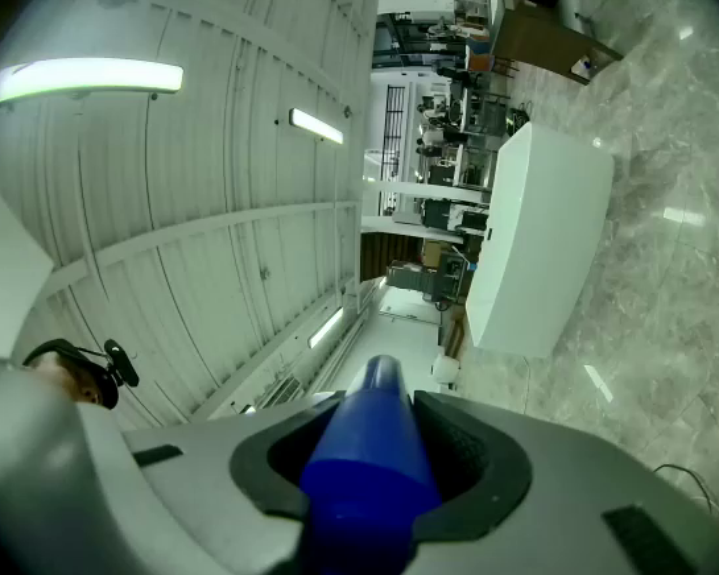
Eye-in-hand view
Of the two, the point at (x=263, y=396) and the point at (x=404, y=203), the farther is the point at (x=404, y=203).
The distance between the lens and the point at (x=234, y=397) is 6.3 feet.
Between the point at (x=207, y=243) and the point at (x=272, y=338), the one lying at greater depth is the point at (x=272, y=338).
The camera is separated from the point at (x=531, y=199) by 2.5 feet.
The segment joining the point at (x=465, y=372) and the point at (x=272, y=338) has a length of 10.6 feet.
Looking through the camera, the point at (x=465, y=372) is about 10.1 feet away.
